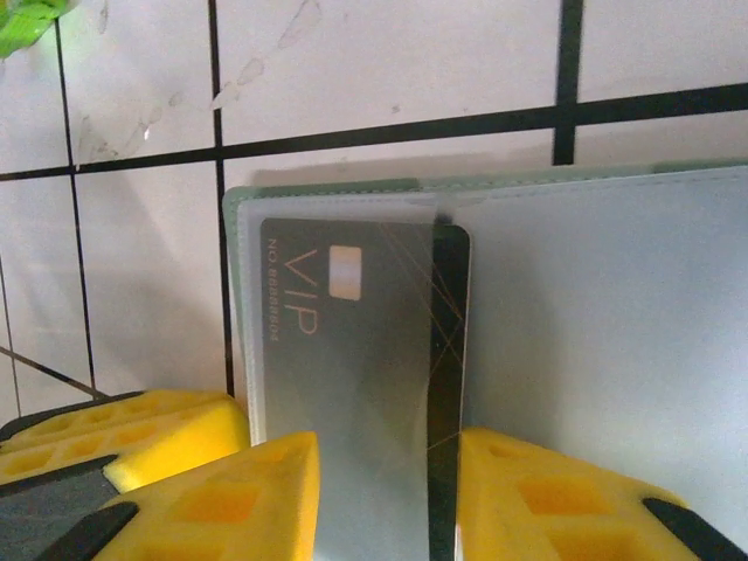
Moving straight along its axis, the tool tip reaches the level of the grey VIP card at (351, 374) after 0.6 in.
With respect to the gripper tips, the lateral displacement of the grey VIP card at (351, 374) is 0.3 in left.
